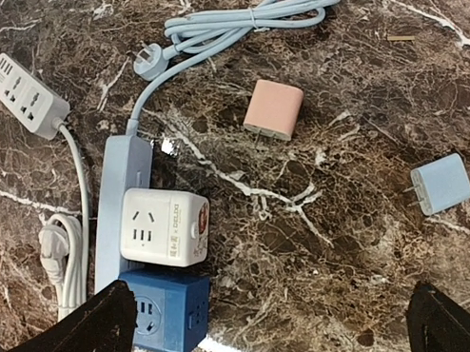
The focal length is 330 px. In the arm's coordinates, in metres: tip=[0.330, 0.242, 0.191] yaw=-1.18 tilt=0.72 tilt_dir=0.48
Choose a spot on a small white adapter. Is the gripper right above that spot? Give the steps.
Small white adapter: pixel (165, 224)
Going straight down, the gripper lands at: (288, 256)
Gap right in the image ≈ -0.088 m
Gap up in the image ≈ 0.025 m
Image right, in the arm's axes = (cos(yaw), sin(yaw)) = (cos(-1.18), sin(-1.18)) = (0.381, -0.925)
Image up, in the arm's axes = (-sin(yaw), cos(yaw)) = (0.925, 0.381)
Move = gap right * image right + gap up * image up = -0.088 * (0.381, -0.925) + 0.025 * (0.925, 0.381) = (-0.010, 0.091) m
Target = tip + move = (0.330, 0.242) + (-0.010, 0.091) = (0.320, 0.333) m
Distance to move = sqrt((-0.010)^2 + 0.091^2) = 0.092 m
Lined up (within 0.02 m)? 0.092 >= 0.02, so no
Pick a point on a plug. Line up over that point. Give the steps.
Plug: pixel (150, 63)
Going straight down, the gripper lands at: (288, 256)
Gap right in the image ≈ -0.132 m
Gap up in the image ≈ 0.178 m
Image right, in the arm's axes = (cos(yaw), sin(yaw)) = (cos(-1.18), sin(-1.18)) = (0.381, -0.925)
Image up, in the arm's axes = (-sin(yaw), cos(yaw)) = (0.925, 0.381)
Move = gap right * image right + gap up * image up = -0.132 * (0.381, -0.925) + 0.178 * (0.925, 0.381) = (0.114, 0.190) m
Target = tip + move = (0.330, 0.242) + (0.114, 0.190) = (0.444, 0.432) m
Distance to move = sqrt(0.114^2 + 0.190^2) = 0.222 m
Lined up before moving (within 0.02 m)? 0.222 >= 0.02, so no
